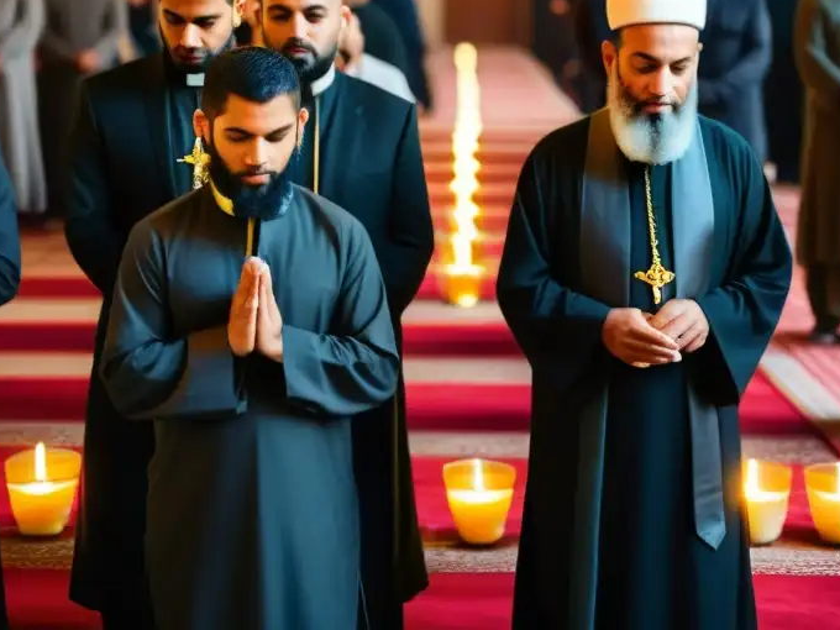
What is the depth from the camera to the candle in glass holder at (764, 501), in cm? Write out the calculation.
Edges: (767, 460), (765, 545)
True size parallel to the image plane ≈ 24.7 cm
Size in the image = √((767 − 765)² + (545 − 460)²) = 85 px
Focal length ≈ 1680 px
Distance from the camera = focal length × true size ÷ size in the image = 1680 × 24.7 ÷ 85 = 488.2 cm
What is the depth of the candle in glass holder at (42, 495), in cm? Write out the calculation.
Edges: (40, 442), (40, 536)
True size parallel to the image plane ≈ 27.7 cm
Size in the image = 536 − 442 = 94 px
Distance from the camera = focal length × true size ÷ size in the image = 1680 × 27.7 ÷ 94 = 495.1 cm
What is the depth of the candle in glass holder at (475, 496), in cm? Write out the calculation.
Edges: (479, 457), (479, 545)
True size parallel to the image plane ≈ 25.4 cm
Size in the image = 545 − 457 = 88 px
Distance from the camera = focal length × true size ÷ size in the image = 1680 × 25.4 ÷ 88 = 484.9 cm
